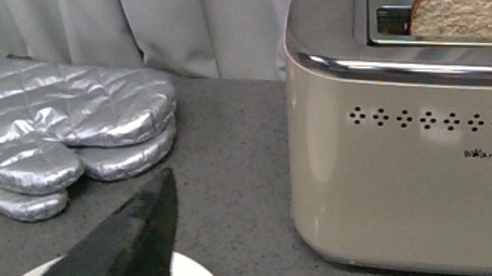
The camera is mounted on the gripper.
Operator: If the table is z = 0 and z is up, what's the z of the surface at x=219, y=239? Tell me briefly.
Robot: Its height is 0 millimeters.
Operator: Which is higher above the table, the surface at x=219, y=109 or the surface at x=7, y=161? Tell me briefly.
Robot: It's the surface at x=7, y=161.
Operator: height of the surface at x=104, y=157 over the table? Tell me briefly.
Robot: Its height is 23 millimeters.
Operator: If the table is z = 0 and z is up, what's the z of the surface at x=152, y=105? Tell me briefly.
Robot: Its height is 47 millimeters.
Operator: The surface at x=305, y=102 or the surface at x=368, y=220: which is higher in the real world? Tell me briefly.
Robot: It's the surface at x=305, y=102.
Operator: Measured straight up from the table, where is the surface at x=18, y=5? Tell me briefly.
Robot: Its height is 79 millimeters.
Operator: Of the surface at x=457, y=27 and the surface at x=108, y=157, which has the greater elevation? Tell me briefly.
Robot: The surface at x=457, y=27 is higher.
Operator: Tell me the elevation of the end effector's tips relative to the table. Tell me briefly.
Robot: The tips are 281 millimeters up.
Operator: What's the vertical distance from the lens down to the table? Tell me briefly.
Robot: The camera is at 353 millimeters.
